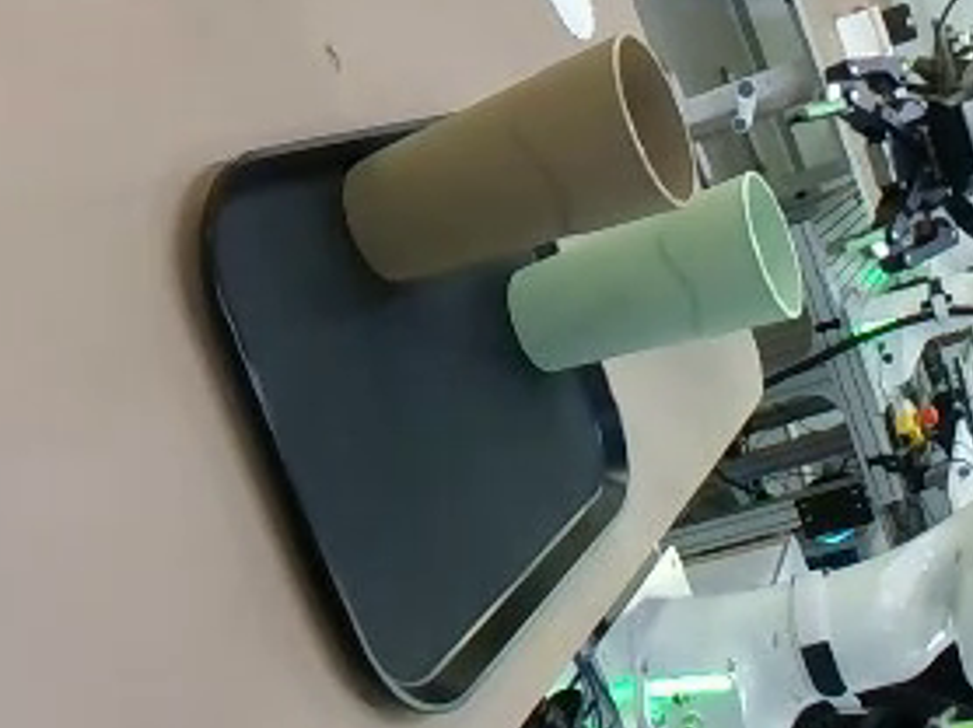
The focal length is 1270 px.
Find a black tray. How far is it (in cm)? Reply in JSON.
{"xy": [456, 474], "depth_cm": 64.3}
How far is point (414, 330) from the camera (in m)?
0.646
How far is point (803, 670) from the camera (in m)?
1.047
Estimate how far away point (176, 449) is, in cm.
46.0
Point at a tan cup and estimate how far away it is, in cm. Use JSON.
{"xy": [572, 152], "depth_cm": 55.2}
